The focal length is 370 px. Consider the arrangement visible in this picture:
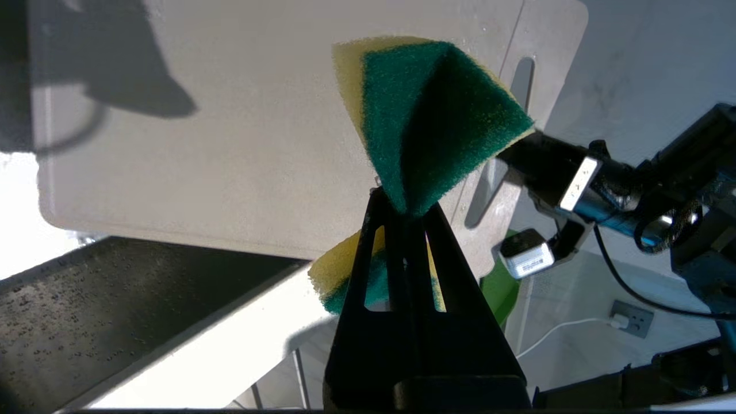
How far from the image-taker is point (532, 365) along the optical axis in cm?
125.6

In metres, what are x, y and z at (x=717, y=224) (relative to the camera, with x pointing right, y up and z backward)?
(0.272, -0.009, -0.289)

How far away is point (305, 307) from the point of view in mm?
407

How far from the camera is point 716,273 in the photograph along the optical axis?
295 millimetres

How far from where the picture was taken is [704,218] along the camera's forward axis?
0.293 metres

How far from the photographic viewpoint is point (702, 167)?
29.1 cm

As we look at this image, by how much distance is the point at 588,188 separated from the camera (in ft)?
0.996

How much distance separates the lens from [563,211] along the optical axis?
0.310 metres

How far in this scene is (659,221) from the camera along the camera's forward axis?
306mm

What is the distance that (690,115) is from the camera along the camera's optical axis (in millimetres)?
483
